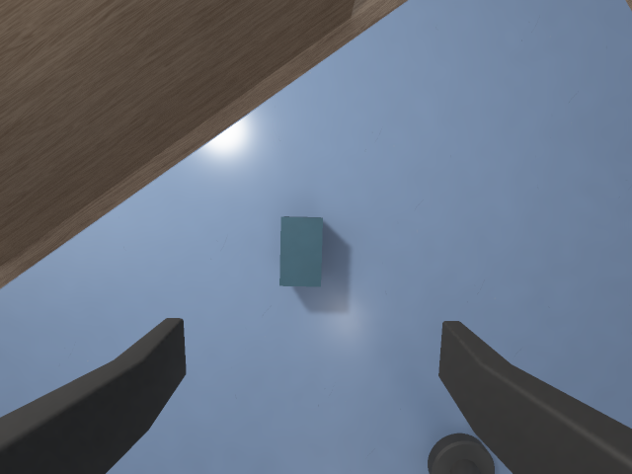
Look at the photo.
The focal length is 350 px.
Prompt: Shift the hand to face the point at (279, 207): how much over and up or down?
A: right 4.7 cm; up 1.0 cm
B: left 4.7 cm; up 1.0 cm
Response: B: left 4.7 cm; up 1.0 cm

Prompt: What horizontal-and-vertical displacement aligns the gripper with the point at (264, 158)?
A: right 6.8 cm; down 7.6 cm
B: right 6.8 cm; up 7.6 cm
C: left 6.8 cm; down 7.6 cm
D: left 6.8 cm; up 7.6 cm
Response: D: left 6.8 cm; up 7.6 cm

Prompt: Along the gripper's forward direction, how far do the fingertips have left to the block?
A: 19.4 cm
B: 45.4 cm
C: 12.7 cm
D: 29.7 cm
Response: D: 29.7 cm

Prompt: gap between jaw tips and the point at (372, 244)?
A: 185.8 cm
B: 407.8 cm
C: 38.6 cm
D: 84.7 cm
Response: C: 38.6 cm

